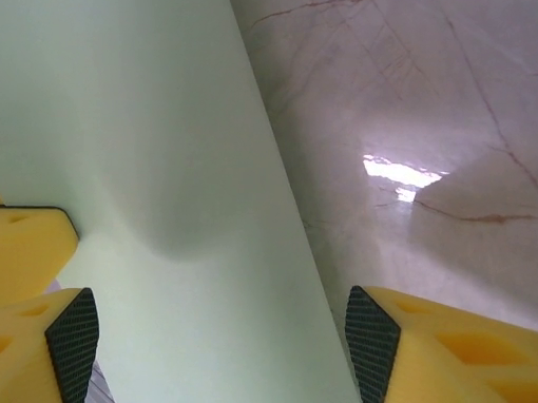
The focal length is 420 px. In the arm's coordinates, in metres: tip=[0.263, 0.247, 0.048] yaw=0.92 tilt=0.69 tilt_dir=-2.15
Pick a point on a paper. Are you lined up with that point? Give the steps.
Paper: at (126, 109)
Where the gripper would land if it went straight down: (279, 249)
Error right in the image ≈ -0.035 m
Error up in the image ≈ 0.036 m
Image right, in the arm's axes = (cos(yaw), sin(yaw)) = (cos(0.92), sin(0.92)) = (0.606, 0.796)
Image up, in the arm's axes = (-sin(yaw), cos(yaw)) = (-0.796, 0.606)
Move = error right · image right + error up · image up = -0.035 · (0.606, 0.796) + 0.036 · (-0.796, 0.606) = (-0.050, -0.006) m
Goal = tip + move = (0.263, 0.247) + (-0.050, -0.006) = (0.213, 0.241) m
Length of the move = √((-0.050)² + (-0.006)²) = 0.050 m
Lined up (within 0.02 m)? 0.050 ≥ 0.02, so no
